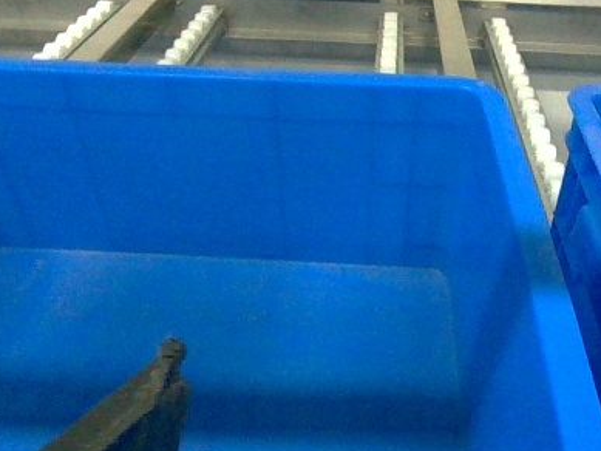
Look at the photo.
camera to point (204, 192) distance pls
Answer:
Depth: 46.3cm.
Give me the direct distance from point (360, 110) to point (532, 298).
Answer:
Somewhere around 19.7cm.
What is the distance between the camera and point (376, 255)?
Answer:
The camera is 47.8cm from point (376, 255).
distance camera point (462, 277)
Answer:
Point (462, 277) sits about 41.6cm away.
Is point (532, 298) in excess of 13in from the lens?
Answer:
No.
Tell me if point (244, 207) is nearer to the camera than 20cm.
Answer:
No.
